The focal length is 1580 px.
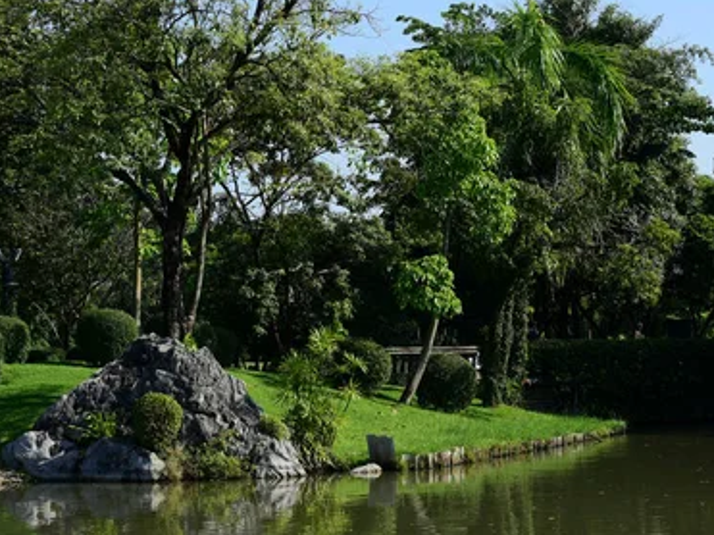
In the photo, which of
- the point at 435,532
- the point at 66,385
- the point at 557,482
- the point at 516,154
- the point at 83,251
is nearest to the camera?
the point at 435,532

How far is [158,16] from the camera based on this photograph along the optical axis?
1009 inches

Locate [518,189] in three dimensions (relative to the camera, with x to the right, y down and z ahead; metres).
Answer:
(3.27, -1.58, 32.11)

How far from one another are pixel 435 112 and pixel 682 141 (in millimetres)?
16778

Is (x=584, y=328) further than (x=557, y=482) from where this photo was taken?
Yes

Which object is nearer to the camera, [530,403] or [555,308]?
[530,403]

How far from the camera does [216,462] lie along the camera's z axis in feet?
74.3

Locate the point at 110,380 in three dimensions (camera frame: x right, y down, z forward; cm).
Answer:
(-369, 169, 2353)

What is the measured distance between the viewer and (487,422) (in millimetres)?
30387

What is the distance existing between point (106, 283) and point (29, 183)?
22.4 ft

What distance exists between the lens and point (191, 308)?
28.4 meters

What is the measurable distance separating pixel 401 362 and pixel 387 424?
6.09 meters

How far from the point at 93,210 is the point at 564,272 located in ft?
38.8

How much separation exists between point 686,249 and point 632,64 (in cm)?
537

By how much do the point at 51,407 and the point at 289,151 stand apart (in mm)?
10536

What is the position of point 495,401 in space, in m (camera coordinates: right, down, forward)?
(2.94, 2.84, 33.56)

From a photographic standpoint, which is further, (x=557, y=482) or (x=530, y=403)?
(x=530, y=403)

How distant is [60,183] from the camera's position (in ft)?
97.0

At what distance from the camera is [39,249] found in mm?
39957

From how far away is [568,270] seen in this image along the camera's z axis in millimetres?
38753

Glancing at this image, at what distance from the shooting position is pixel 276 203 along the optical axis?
111 ft

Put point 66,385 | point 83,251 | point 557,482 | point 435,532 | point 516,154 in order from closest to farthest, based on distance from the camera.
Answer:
point 435,532
point 557,482
point 66,385
point 516,154
point 83,251

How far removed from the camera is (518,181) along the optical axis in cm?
3239
